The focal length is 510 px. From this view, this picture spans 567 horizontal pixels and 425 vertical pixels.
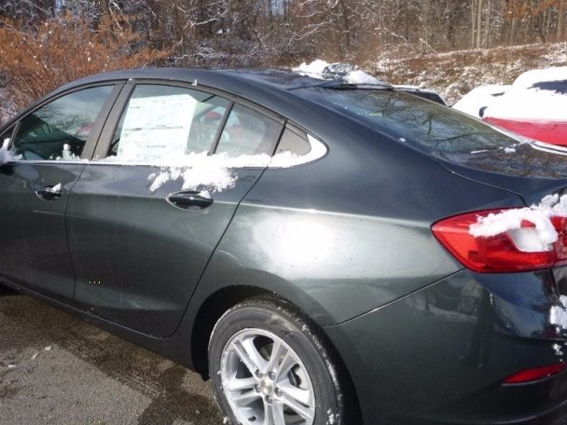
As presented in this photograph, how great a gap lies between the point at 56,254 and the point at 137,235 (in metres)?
0.75

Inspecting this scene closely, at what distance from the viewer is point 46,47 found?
11.2m

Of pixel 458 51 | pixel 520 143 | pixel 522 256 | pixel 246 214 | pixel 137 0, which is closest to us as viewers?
pixel 522 256

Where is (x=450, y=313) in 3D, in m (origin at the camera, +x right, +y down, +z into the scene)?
(0.53, 0.32, 1.61)

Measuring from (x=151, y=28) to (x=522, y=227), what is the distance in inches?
882

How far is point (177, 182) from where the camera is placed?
2244mm

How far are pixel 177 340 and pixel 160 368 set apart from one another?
0.59 metres

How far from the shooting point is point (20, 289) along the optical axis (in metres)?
3.15

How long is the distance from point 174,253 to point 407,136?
42.8 inches

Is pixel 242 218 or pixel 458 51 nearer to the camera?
pixel 242 218

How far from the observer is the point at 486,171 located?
184 cm

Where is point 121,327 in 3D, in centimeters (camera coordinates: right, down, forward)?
(-82, 58, 254)

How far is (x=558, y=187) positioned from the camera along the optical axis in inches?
69.7

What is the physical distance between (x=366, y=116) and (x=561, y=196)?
82 cm

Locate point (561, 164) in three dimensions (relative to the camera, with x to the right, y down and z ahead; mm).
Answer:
(1103, -189, 2039)

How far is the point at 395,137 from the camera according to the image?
78.7 inches

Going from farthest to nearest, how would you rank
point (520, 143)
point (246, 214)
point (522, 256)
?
point (520, 143) > point (246, 214) > point (522, 256)

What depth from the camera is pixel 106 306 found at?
2562mm

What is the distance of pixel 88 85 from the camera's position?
116 inches

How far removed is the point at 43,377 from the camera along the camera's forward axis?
2669mm

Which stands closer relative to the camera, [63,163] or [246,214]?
[246,214]

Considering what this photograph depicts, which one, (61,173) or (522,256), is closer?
(522,256)

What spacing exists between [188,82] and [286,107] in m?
0.62
